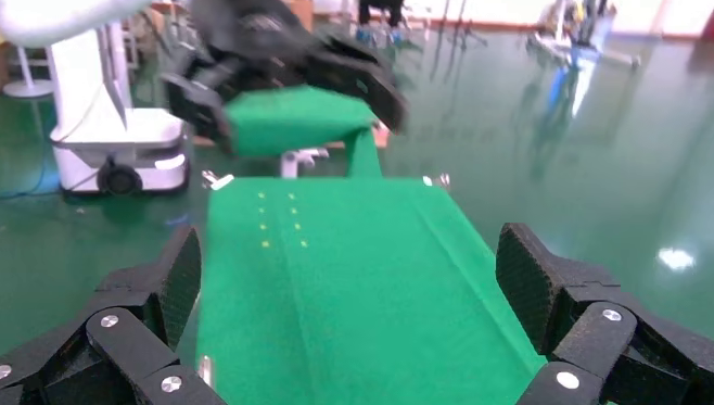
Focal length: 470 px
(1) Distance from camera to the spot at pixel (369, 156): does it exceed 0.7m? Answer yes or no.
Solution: yes
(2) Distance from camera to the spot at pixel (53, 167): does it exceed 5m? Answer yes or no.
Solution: no
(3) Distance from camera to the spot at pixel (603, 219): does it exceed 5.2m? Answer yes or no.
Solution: no
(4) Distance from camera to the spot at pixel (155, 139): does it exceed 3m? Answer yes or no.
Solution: no
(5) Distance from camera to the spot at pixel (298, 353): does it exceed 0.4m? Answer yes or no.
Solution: yes
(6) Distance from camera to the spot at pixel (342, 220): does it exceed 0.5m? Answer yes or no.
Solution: yes
